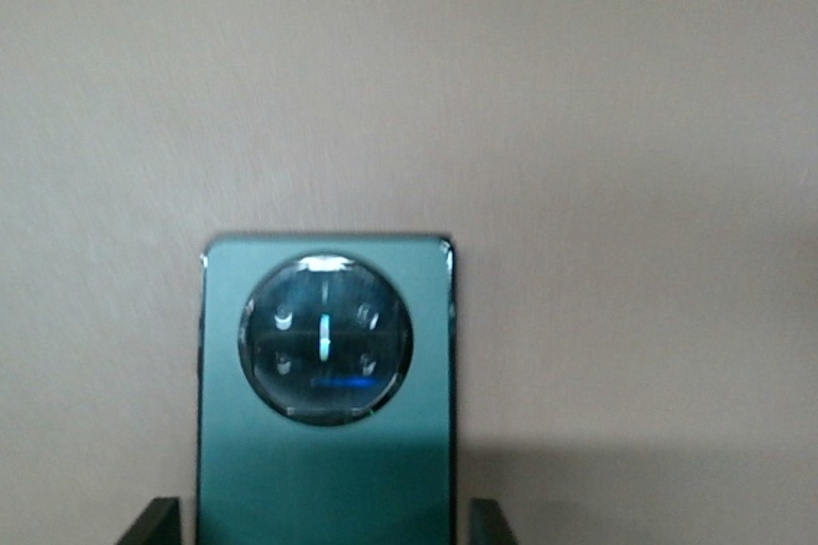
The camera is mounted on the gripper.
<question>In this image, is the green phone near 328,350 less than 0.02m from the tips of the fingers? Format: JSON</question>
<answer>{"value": false}</answer>
